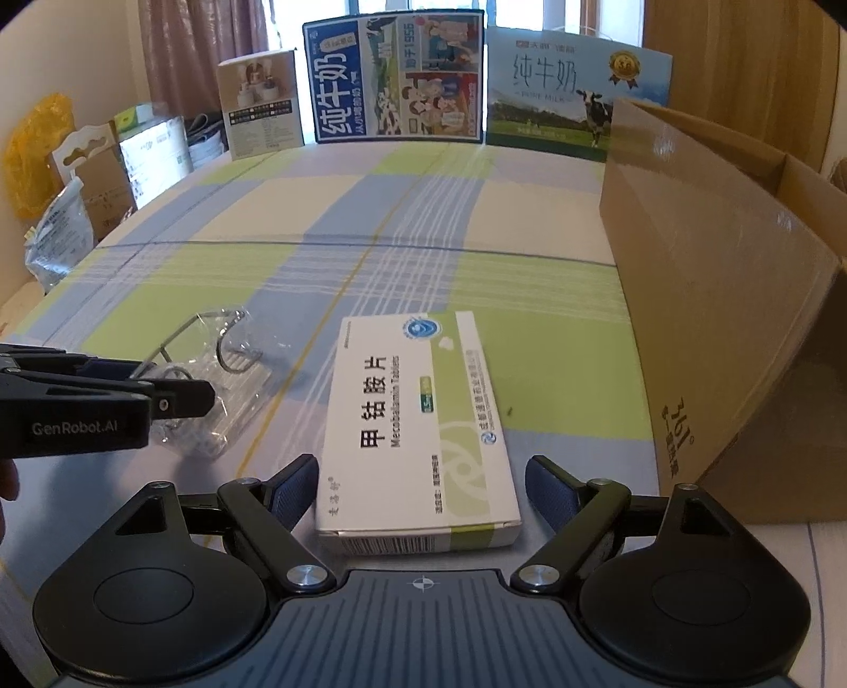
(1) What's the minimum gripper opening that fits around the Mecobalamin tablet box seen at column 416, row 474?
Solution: 6.2 cm
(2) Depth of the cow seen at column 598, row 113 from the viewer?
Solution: 44.5 cm
